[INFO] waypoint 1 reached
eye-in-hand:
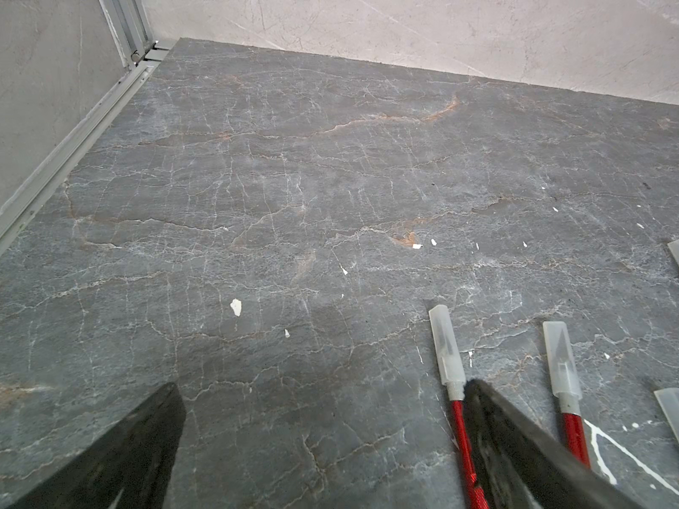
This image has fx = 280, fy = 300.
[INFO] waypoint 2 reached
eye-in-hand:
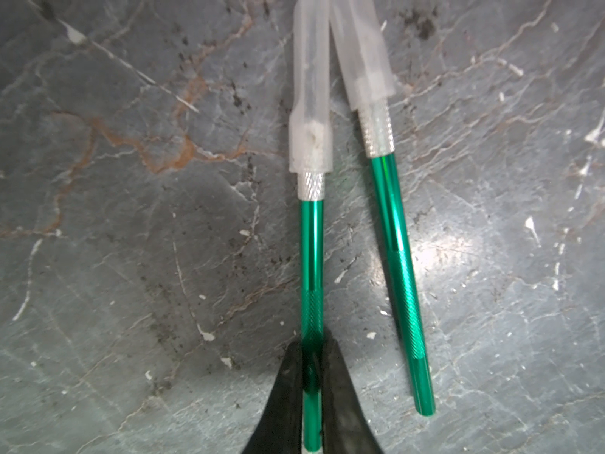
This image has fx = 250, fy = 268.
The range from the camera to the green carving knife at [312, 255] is 8 centimeters.
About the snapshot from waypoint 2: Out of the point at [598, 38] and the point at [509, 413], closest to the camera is the point at [598, 38].
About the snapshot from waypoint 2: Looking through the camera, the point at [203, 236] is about 9 centimeters away.
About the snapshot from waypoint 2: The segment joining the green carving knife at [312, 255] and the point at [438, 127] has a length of 5 centimeters.
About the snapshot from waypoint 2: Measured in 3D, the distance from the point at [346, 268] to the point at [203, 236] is 5 centimeters.
